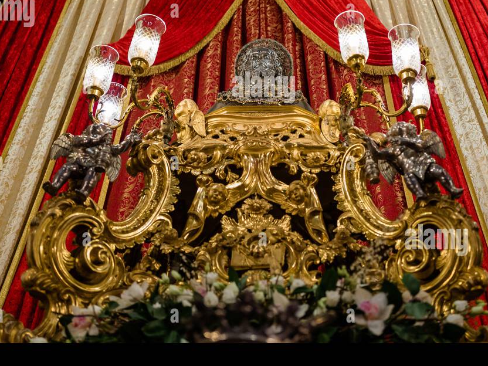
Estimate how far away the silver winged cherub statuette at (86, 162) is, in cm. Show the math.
Edges: (44, 190), (140, 133)
Real size ≈ 39.0 cm
Size in the image = √((140 - 44)² + (190 - 133)²) = 112 px
Focal length ≈ 690 px
Depth = focal length × real size / size in the image = 690 × 39.0 / 112 = 240.3 cm
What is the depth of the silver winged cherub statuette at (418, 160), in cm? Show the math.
Edges: (362, 137), (461, 194)
Real size ≈ 39.9 cm
Size in the image = √((461 - 362)² + (194 - 137)²) = 114 px
Depth = focal length × real size / size in the image = 690 × 39.9 / 114 = 241.5 cm
